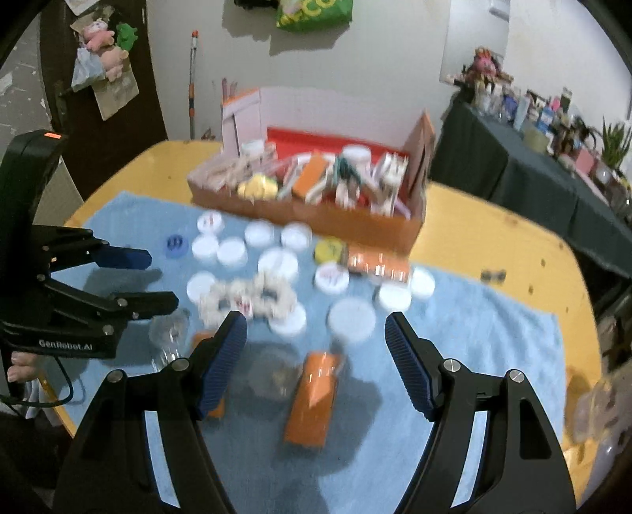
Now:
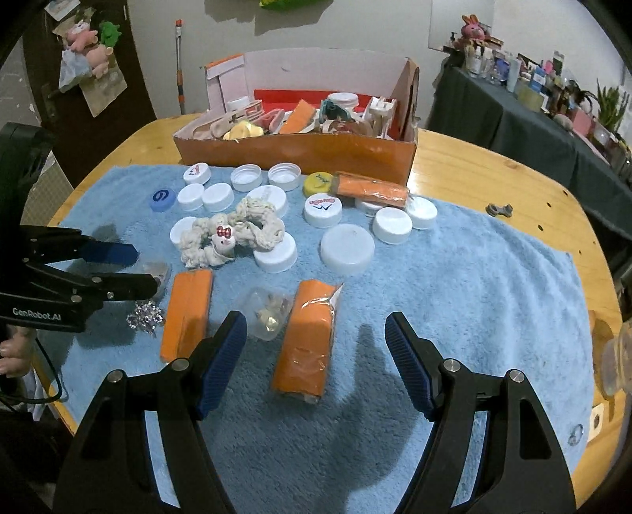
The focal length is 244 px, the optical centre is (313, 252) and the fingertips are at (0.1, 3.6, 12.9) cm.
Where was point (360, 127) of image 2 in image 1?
[371, 191]
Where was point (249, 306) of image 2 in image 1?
[263, 368]
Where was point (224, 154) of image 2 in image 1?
[237, 203]
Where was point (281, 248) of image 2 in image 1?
[293, 319]
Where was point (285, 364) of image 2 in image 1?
[295, 421]
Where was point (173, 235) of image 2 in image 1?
[189, 291]
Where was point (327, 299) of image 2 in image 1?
[331, 368]
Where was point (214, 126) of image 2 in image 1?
[228, 176]
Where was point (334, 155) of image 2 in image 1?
[344, 221]
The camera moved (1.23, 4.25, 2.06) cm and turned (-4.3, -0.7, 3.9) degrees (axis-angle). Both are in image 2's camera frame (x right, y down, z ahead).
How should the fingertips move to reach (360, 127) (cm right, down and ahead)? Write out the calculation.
Same point in image 1: (371, 191)
Lens distortion: too large to triangulate
Estimated depth ≈ 22.9 cm
Right of the camera ≈ 4.9 cm
Down from the camera ≈ -13.1 cm
From the fingertips = (right, down, depth) - fingertips = (4.9, -13.1, 22.9) - (0.1, 3.6, 12.9) = (4.8, -16.7, 10.0) cm
Between the fingers? no
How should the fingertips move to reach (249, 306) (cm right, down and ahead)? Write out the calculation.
Same point in image 1: (263, 368)
Lens distortion: too large to triangulate
Estimated depth ≈ 15.3 cm
Right of the camera ≈ -4.2 cm
Down from the camera ≈ 3.6 cm
From the fingertips = (right, down, depth) - fingertips = (-4.2, 3.6, 15.3) - (0.1, 3.6, 12.9) = (-4.3, 0.0, 2.4) cm
Between the fingers? no
